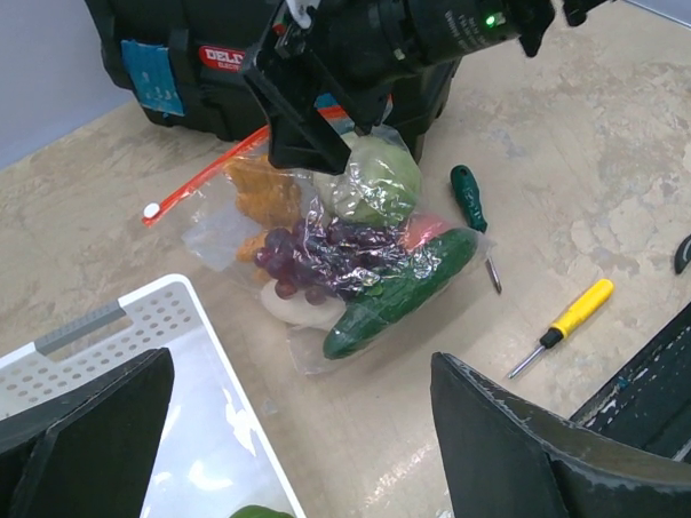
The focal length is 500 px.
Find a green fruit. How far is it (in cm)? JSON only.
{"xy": [447, 252], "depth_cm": 42.3}
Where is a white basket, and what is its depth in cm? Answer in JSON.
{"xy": [219, 473], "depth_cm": 43.7}
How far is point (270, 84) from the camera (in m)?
0.30
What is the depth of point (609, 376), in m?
0.45
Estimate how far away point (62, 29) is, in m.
0.64
